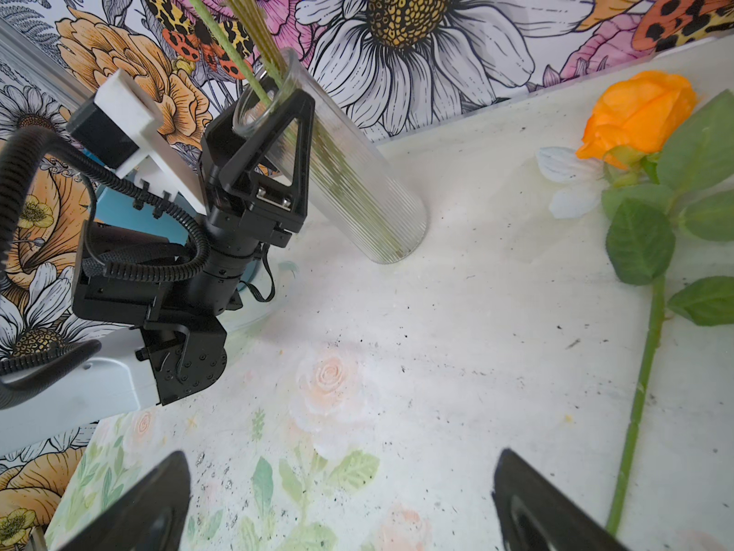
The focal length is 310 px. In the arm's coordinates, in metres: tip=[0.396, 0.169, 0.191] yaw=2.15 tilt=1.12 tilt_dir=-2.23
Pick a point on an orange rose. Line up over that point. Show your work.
Orange rose: at (637, 115)
Going straight down, the gripper lands at: (485, 481)
Gap right in the image ≈ 0.165 m
Gap up in the image ≈ 0.211 m
Image right, in the arm's axes = (cos(yaw), sin(yaw)) = (cos(2.15), sin(2.15)) = (-0.547, 0.837)
Image up, in the arm's axes = (-sin(yaw), cos(yaw)) = (-0.837, -0.547)
Move = gap right * image right + gap up * image up = 0.165 * (-0.547, 0.837) + 0.211 * (-0.837, -0.547) = (-0.267, 0.023) m
New position = tip + move = (0.396, 0.169) + (-0.267, 0.023) = (0.129, 0.192) m
Distance to move = sqrt((-0.267)^2 + 0.023^2) = 0.268 m
Lined up before moving (within 0.02 m)? 0.268 >= 0.02, so no
